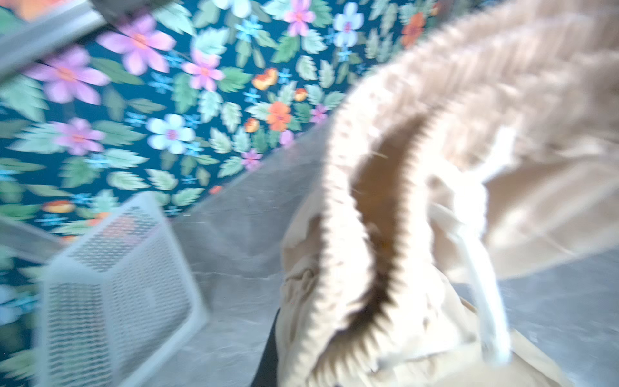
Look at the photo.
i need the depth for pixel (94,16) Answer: 12.0 inches
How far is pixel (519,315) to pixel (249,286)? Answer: 17.8 inches
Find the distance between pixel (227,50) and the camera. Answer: 17.5 inches
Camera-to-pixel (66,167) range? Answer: 16.5 inches
